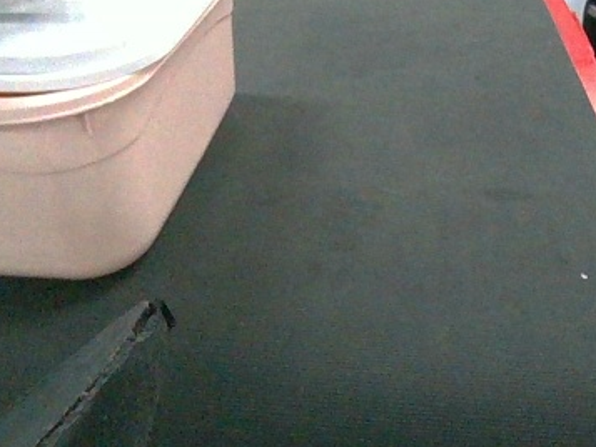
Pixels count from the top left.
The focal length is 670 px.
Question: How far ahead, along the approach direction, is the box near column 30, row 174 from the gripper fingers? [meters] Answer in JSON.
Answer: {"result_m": 0.233}

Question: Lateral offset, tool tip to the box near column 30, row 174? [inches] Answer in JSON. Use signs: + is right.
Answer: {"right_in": -7.9}

